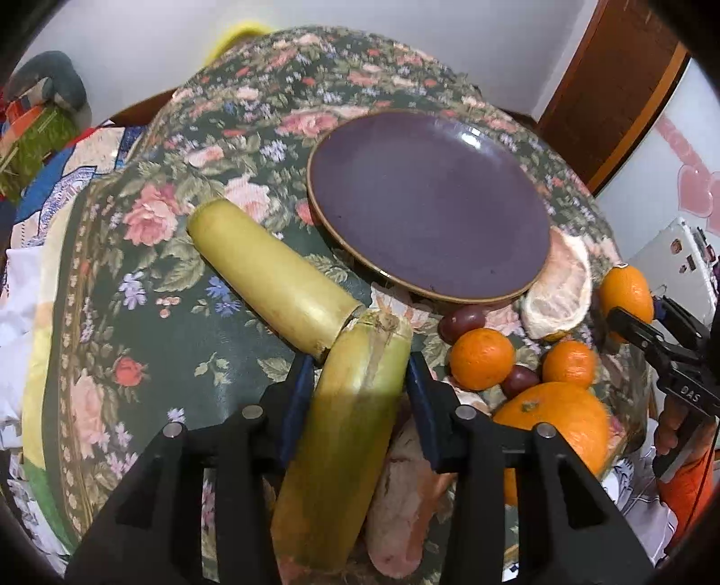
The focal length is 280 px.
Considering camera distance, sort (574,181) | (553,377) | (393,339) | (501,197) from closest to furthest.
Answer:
(393,339)
(553,377)
(501,197)
(574,181)

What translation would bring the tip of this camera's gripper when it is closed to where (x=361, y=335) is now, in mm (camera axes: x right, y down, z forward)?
(0, -17, -23)

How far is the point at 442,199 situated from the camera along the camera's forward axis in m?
0.197

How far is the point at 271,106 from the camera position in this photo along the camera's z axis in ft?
0.917

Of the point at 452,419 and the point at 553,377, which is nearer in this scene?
the point at 452,419

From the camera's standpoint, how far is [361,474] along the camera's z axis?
8.0 cm

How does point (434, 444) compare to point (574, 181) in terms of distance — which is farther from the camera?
point (574, 181)

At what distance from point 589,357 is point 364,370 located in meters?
0.139

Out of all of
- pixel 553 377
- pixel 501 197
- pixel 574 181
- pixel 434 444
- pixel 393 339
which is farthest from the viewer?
pixel 574 181

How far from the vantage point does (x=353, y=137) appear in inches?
8.04

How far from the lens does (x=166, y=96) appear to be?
485mm

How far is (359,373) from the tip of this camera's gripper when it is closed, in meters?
0.034

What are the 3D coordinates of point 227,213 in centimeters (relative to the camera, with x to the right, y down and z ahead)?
(-7.2, -4.2, 13.3)

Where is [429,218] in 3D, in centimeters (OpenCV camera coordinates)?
(4.9, -5.1, 18.7)

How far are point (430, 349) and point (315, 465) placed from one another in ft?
0.293

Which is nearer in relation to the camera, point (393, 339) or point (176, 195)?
point (393, 339)

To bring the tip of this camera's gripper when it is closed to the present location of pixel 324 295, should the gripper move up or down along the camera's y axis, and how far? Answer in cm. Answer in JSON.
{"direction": "up", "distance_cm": 3.2}

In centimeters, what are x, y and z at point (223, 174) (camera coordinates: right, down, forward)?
(-10.2, -8.6, 17.5)

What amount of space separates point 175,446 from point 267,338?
81mm

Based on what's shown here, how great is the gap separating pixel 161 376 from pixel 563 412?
0.620 ft

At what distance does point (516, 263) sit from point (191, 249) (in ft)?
0.706

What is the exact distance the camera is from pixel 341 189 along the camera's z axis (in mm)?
178

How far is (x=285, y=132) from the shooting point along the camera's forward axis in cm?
21.8

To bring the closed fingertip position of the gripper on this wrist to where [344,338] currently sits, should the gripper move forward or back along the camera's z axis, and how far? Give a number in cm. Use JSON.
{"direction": "back", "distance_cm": 2.1}

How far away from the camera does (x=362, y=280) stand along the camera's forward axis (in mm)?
160

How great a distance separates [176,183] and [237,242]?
0.099 metres

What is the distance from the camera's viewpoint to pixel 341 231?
15.4 centimetres
